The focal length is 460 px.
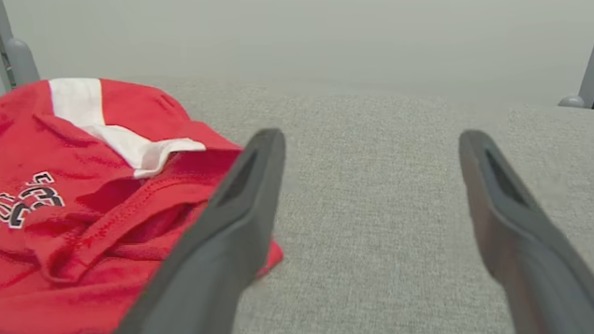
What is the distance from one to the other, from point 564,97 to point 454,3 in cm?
24.1

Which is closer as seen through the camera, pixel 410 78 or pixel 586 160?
pixel 586 160

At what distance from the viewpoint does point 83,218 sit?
0.259 meters

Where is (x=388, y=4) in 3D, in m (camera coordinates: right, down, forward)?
(0.135, -0.245, 0.659)

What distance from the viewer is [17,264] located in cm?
26.2

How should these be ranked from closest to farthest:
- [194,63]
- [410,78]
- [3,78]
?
[410,78] → [194,63] → [3,78]

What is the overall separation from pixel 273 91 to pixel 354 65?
0.325 meters

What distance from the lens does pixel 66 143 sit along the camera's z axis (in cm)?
32.4

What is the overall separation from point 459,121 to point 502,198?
315mm

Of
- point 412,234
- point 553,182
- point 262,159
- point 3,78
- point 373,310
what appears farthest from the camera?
point 3,78

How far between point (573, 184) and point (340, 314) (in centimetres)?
18.9

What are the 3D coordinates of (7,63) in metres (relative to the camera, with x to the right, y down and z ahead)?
(-0.545, -0.201, 0.952)

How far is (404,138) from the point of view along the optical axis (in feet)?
1.161

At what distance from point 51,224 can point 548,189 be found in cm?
29.0

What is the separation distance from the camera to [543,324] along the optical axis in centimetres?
6.2

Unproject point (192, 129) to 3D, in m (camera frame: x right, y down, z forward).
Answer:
(-0.068, -0.025, 0.320)

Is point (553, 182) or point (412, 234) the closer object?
point (412, 234)

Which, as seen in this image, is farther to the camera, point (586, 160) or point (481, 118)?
point (481, 118)

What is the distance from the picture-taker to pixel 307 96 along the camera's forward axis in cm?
42.9

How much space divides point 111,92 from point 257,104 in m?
0.114

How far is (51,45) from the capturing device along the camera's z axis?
2.845ft

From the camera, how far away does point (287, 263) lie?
259 millimetres

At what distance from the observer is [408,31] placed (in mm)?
676
